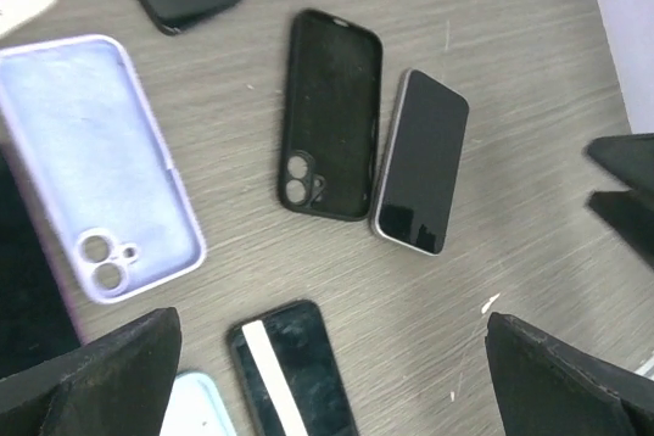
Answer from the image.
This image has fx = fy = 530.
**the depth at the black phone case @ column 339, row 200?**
39.4 cm

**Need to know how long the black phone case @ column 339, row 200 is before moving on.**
15.3 cm

